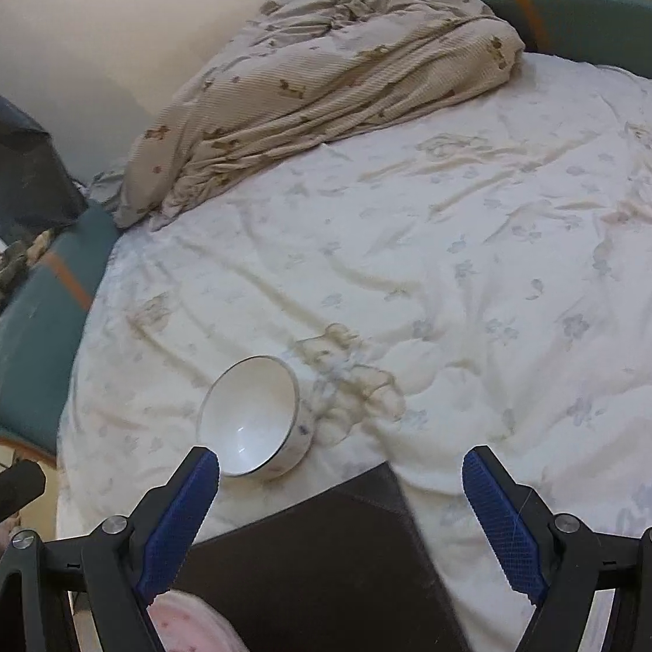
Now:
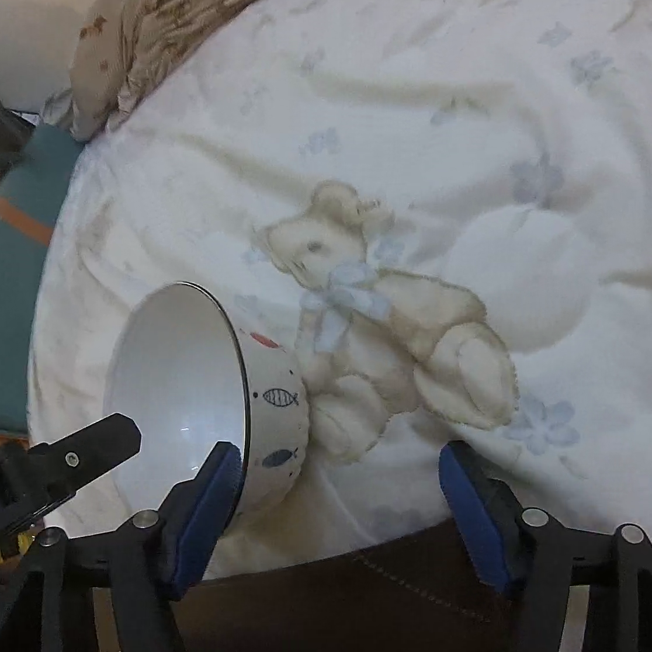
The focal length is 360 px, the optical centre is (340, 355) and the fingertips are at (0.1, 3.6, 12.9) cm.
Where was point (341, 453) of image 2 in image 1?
[328, 443]
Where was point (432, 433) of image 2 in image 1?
[369, 429]
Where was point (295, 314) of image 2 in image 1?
[312, 383]
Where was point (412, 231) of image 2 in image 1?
[369, 348]
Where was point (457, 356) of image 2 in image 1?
[382, 396]
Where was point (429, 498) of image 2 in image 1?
[370, 457]
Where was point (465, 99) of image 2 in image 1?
[401, 289]
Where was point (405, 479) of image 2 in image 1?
[358, 450]
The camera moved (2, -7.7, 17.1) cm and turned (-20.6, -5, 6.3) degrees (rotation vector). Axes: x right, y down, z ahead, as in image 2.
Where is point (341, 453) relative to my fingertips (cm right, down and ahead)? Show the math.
Same point in image 1: (328, 443)
Lens distortion: small
With the camera's turn undone = (328, 443) rotated by (20.6, 5, -6.3) degrees = (362, 311)
Disparity in y = 311 - 453 = -142 px
Pixels from centre = 311 - 355 = -44 px
Depth = (focal length * move down - pixels from centre * move ahead) / disparity = (360 * (-7.7) - (-44) * 17.1) / (-142) = (-2772 - (-752.4)) / (-142) = -2019.6 / (-142) = 14.2 cm
Right of the camera = (x - centre x) * depth / focal length = (341 - 340) * 14.2 / 360 = 0.0 cm
Down from the camera = (y - centre y) * depth / focal length = (453 - 355) * 14.2 / 360 = 3.9 cm
From the fingertips = (right, down, depth) - fingertips = (0.0, 3.9, 14.2) - (0.1, 3.6, 12.9) = (-0.1, 0.3, 1.3) cm
Would the fingertips close on that exact spot? maybe
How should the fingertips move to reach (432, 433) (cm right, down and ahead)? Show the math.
Same point in image 1: (369, 429)
Lens distortion: small
With the camera's turn undone = (369, 429) rotated by (20.6, 5, -6.3) degrees = (402, 293)
Disparity in y = 293 - 433 = -140 px
Pixels from centre = 293 - 355 = -62 px
Depth = (focal length * move down - pixels from centre * move ahead) / disparity = (360 * (-7.7) - (-62) * 17.1) / (-140) = (-2772 - (-1060.2)) / (-140) = -1711.8 / (-140) = 12.2 cm
Right of the camera: about 3.2 cm
Down from the camera: about 2.8 cm
From the fingertips = (right, down, depth) - fingertips = (3.2, 2.8, 12.2) - (0.1, 3.6, 12.9) = (3.1, -0.8, -0.7) cm
Would the fingertips close on that exact spot? maybe
